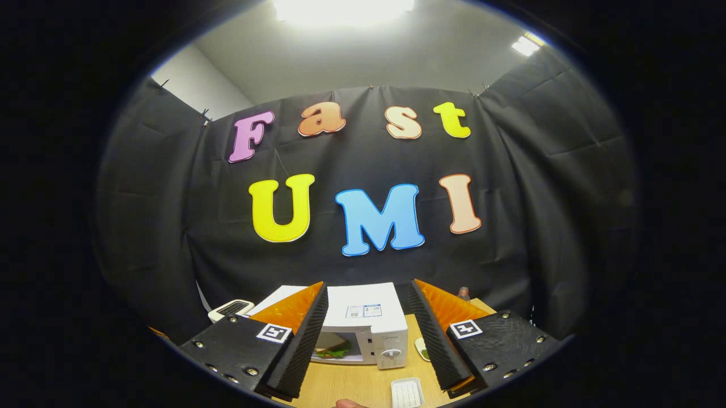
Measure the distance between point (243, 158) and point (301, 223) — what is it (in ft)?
1.514

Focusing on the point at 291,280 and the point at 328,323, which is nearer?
the point at 328,323

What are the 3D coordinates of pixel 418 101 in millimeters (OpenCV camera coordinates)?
(294, -661, 799)

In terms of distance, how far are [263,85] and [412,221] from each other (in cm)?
218.4

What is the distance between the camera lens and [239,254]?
0.653 metres

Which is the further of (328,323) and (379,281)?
(379,281)

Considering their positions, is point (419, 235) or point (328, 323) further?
point (419, 235)

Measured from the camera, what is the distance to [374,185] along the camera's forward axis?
74.4 centimetres

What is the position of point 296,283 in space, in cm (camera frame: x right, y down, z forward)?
(-29.4, 36.9, 67.6)

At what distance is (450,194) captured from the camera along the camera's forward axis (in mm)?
747

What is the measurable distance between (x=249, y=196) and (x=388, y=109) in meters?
0.803

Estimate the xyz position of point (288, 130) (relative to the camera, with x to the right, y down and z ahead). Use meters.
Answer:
(-0.357, -0.411, 0.721)

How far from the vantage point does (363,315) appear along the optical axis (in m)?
0.368

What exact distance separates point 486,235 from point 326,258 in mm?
736

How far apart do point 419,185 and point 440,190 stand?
10.5cm

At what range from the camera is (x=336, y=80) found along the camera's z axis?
145.9 centimetres

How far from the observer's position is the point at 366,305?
16.58 inches

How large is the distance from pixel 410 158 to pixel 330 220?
1.506 feet

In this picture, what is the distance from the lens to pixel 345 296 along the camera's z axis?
0.481 meters

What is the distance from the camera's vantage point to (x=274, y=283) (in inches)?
26.04

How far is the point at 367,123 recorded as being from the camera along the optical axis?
30.09 inches
